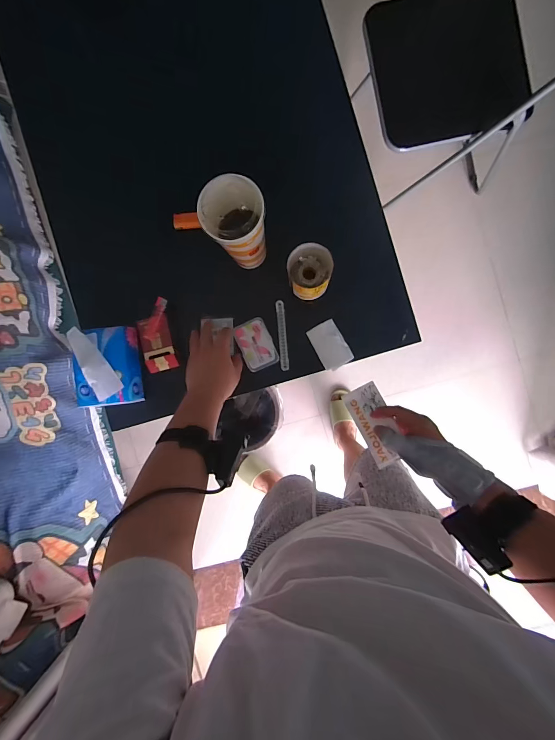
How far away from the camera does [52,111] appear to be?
1.952 feet

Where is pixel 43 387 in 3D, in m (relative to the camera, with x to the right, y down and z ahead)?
(-0.723, 0.055, 1.003)

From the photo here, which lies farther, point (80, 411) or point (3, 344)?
point (80, 411)

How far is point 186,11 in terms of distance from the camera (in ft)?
2.079

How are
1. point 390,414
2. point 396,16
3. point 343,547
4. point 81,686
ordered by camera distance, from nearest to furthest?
1. point 81,686
2. point 343,547
3. point 390,414
4. point 396,16

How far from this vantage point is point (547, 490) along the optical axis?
118.7 cm

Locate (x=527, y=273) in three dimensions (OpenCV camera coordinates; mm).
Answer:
(899, -347, 1170)

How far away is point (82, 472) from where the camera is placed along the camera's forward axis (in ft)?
3.460

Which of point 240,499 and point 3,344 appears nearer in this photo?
point 3,344

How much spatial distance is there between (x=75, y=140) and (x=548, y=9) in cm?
105.1

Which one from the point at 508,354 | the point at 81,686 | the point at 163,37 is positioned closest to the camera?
the point at 81,686

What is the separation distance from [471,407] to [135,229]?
1329mm

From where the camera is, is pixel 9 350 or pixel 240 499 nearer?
pixel 9 350

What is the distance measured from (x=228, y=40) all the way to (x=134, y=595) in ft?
3.096

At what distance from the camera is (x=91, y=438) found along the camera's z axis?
1168 millimetres

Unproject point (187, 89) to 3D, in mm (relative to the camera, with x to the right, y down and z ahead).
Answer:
(-193, -600, 696)

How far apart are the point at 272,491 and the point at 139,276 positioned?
65.2cm

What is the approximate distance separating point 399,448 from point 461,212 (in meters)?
1.116

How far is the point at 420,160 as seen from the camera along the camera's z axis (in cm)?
108.8

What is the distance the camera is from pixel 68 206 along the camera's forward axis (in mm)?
650

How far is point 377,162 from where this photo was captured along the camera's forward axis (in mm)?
1185

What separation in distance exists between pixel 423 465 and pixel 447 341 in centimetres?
98.1

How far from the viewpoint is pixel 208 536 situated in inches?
48.59
